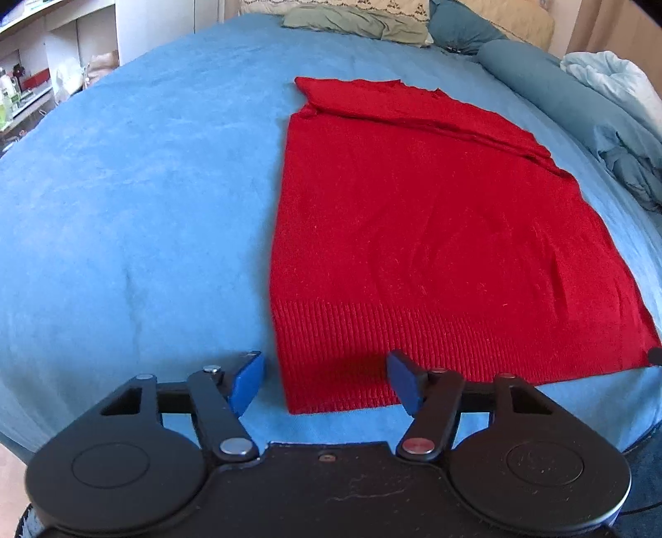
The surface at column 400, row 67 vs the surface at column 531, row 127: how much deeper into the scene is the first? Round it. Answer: 11 cm
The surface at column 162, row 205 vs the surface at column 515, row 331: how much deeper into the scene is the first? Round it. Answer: 3 cm
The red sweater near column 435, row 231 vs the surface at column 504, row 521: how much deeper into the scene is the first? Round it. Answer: 18 cm
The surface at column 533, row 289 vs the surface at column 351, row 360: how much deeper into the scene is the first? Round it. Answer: 4 cm
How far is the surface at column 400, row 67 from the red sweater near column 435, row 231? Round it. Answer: 64 cm
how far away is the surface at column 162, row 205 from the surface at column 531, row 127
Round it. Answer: 69 cm
